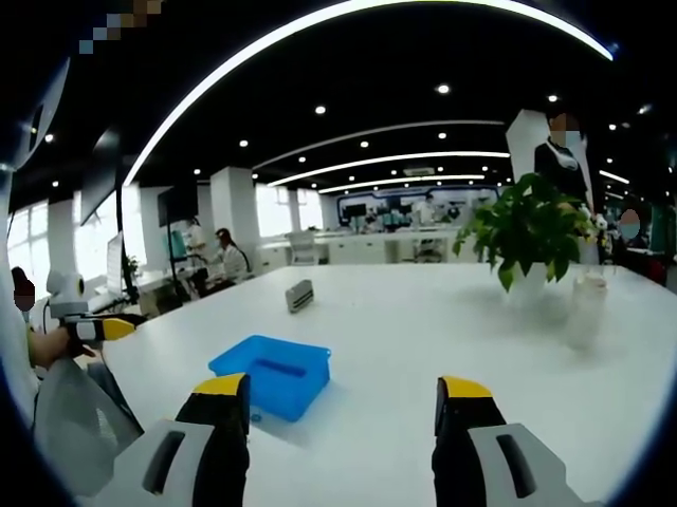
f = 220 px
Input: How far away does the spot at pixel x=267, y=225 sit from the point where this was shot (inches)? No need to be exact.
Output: 199 inches
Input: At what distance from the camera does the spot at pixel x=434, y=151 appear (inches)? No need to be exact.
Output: 159 inches
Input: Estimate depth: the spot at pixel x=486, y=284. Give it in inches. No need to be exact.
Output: 26 inches
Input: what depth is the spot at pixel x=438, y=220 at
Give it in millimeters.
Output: 4799 millimeters
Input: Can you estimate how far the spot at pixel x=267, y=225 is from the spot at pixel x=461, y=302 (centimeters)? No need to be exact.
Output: 511 centimeters
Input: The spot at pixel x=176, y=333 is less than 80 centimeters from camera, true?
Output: yes
